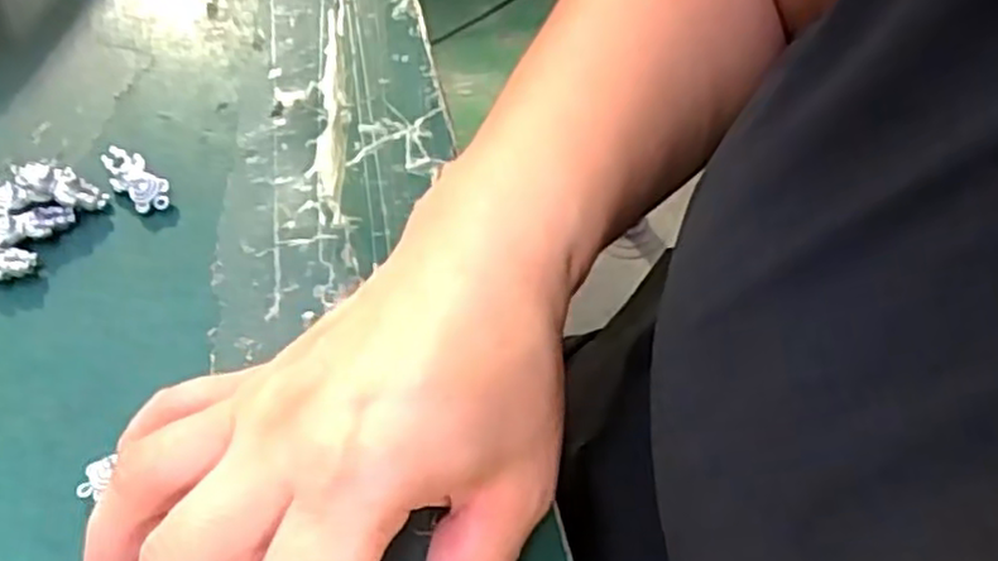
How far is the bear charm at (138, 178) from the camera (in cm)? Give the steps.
Edges: (106, 152), (166, 210)
Physical span ≈ 3.1 cm
Apparent span = √((166 - 106)² + (210 - 152)²) = 83 px
Focal length ≈ 820 px
Distance from the camera = focal length × physical span / apparent span = 820 × 3.1 / 83 = 30.6 cm
